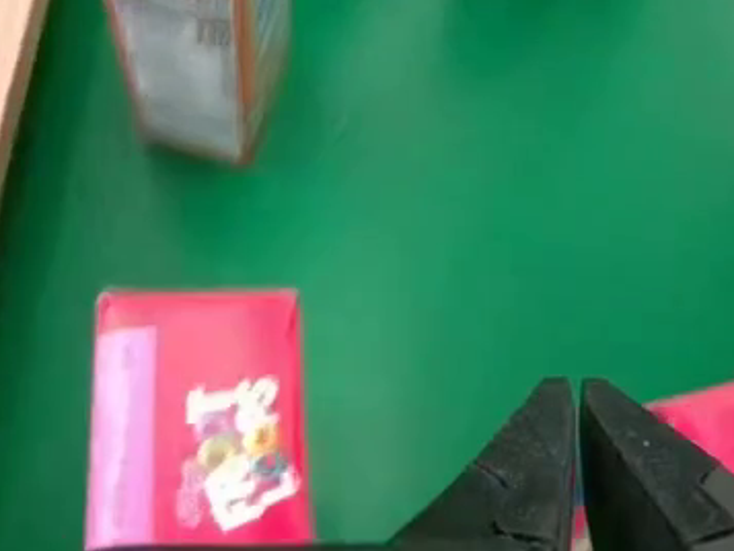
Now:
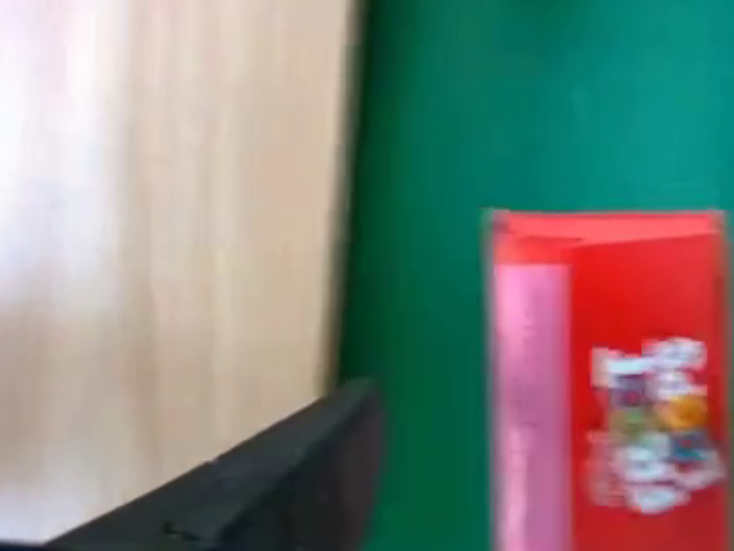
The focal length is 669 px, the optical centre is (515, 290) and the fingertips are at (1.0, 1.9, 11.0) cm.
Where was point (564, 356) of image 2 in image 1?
[157, 400]
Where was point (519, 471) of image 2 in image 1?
[111, 505]
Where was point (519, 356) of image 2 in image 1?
[116, 402]
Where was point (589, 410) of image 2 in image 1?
[183, 444]
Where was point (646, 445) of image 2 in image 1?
[229, 468]
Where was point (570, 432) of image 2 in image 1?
[162, 464]
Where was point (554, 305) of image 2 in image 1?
[150, 359]
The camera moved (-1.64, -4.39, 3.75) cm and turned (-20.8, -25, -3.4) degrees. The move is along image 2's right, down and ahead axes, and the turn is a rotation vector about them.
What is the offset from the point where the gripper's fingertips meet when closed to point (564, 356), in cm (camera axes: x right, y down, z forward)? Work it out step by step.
In image 1: (157, 400)
Lens distortion: small
Without the rotation = (157, 400) rotated by (20.8, 25, 3.4) degrees = (480, 141)
Disparity in y = 141 − 356 = -215 px
Pixels from centre = 141 − 290 = -149 px
Depth = (focal length × move down − pixels from centre × move ahead) / disparity = (669 × (-4.39) − (-149) × 3.75) / (-215) = (-2936.91 − (-558.75)) / (-215) = -2378.16 / (-215) = 11.1 cm
Right of the camera = (x − centre x) × depth / focal length = (564 − 515) × 11.1 / 669 = 0.8 cm
Down from the camera = (y − centre y) × depth / focal length = (356 − 290) × 11.1 / 669 = 1.1 cm
Offset = (right, down, depth) − fingertips = (0.8, 1.1, 11.1) − (1.0, 1.9, 11.0) = (-0.2, -0.8, 0.1) cm
Between the fingers? yes
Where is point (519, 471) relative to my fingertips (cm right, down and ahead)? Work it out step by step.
In image 1: (111, 505)
Lens distortion: small
Without the rotation = (111, 505) rotated by (20.8, 25, 3.4) degrees = (450, 228)
Disparity in y = 228 − 471 = -243 px
Pixels from centre = 228 − 290 = -62 px
Depth = (focal length × move down − pixels from centre × move ahead) / disparity = (669 × (-4.39) − (-62) × 3.75) / (-243) = (-2936.91 − (-232.5)) / (-243) = -2704.41 / (-243) = 11.1 cm
Right of the camera = (x − centre x) × depth / focal length = (519 − 515) × 11.1 / 669 = 0.1 cm
Down from the camera = (y − centre y) × depth / focal length = (471 − 290) × 11.1 / 669 = 3.0 cm
Offset = (right, down, depth) − fingertips = (0.1, 3.0, 11.1) − (1.0, 1.9, 11.0) = (-0.9, 1.1, 0.1) cm
Between the fingers? maybe
